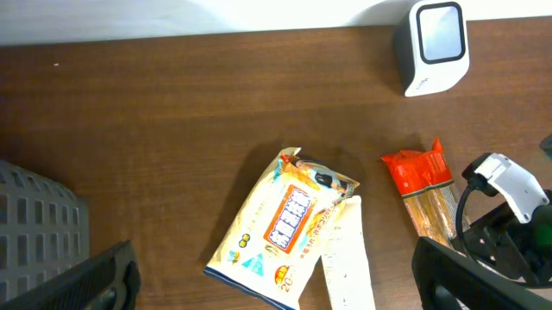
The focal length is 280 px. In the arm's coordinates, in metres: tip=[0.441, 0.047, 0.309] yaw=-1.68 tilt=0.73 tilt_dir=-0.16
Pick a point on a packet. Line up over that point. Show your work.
Packet: pixel (267, 254)
Going straight down, the gripper lands at: (266, 238)
Offset right in the picture ≈ 0.002 m
Offset up in the picture ≈ -0.020 m
Picture right, in the arm's axes = (cos(yaw), sin(yaw)) = (cos(-1.68), sin(-1.68)) = (-0.109, -0.994)
Picture up, in the arm's axes = (-sin(yaw), cos(yaw)) = (0.994, -0.109)
Move = offset right × picture right + offset up × picture up = 0.002 × (-0.109, -0.994) + (-0.020) × (0.994, -0.109) = (-0.020, 0.000) m
New position = tip + move = (0.441, 0.047) + (-0.020, 0.000) = (0.421, 0.047) m
Distance to move = √((-0.020)² + 0.000²) = 0.02000 m
Lined up before the move (within 0.02 m)? 0.02000 ≥ 0.02, so no
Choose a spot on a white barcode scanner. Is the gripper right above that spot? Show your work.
White barcode scanner: pixel (429, 38)
Going straight down, the gripper lands at: (266, 238)
Offset right in the picture ≈ 0.232 m
Offset up in the picture ≈ 0.283 m
Picture right, in the arm's axes = (cos(yaw), sin(yaw)) = (cos(-1.68), sin(-1.68)) = (-0.109, -0.994)
Picture up, in the arm's axes = (-sin(yaw), cos(yaw)) = (0.994, -0.109)
Move = offset right × picture right + offset up × picture up = 0.232 × (-0.109, -0.994) + 0.283 × (0.994, -0.109) = (0.256, -0.261) m
New position = tip + move = (0.441, 0.047) + (0.256, -0.261) = (0.697, -0.214) m
Distance to move = √(0.256² + (-0.261)²) = 0.366 m
Lined up (within 0.02 m)? 0.366 ≥ 0.02, so no
